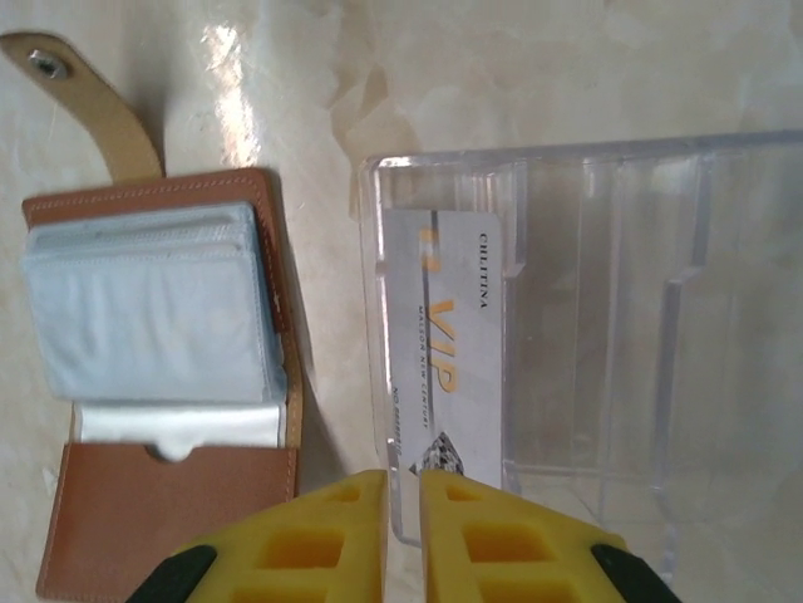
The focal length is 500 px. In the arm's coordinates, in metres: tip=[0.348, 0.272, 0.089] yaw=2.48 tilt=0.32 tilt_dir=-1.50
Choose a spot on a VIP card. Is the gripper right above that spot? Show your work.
VIP card: pixel (458, 352)
Going straight down, the gripper lands at: (439, 397)
Gap right in the picture: about 0.005 m
Gap up in the picture: about 0.015 m
Picture right, in the arm's axes = (cos(yaw), sin(yaw)) = (cos(2.48), sin(2.48)) = (-0.789, 0.614)
Picture up, in the arm's axes = (-sin(yaw), cos(yaw)) = (-0.614, -0.789)
Move = gap right * picture right + gap up * picture up = 0.005 * (-0.789, 0.614) + 0.015 * (-0.614, -0.789) = (-0.013, -0.009) m
Goal = tip + move = (0.348, 0.272) + (-0.013, -0.009) = (0.335, 0.263) m
Distance to move = sqrt((-0.013)^2 + (-0.009)^2) = 0.016 m
Lined up (within 0.02 m)? 0.016 < 0.02, so yes
